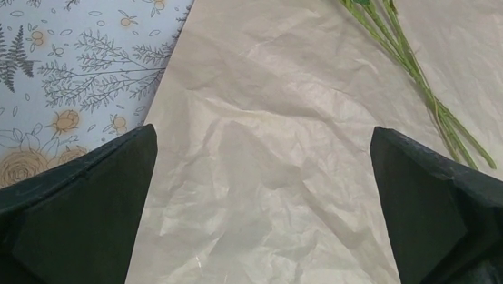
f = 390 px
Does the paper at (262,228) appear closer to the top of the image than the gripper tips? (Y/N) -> N.
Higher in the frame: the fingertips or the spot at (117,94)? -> The spot at (117,94).
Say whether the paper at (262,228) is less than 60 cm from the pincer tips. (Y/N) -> Y.
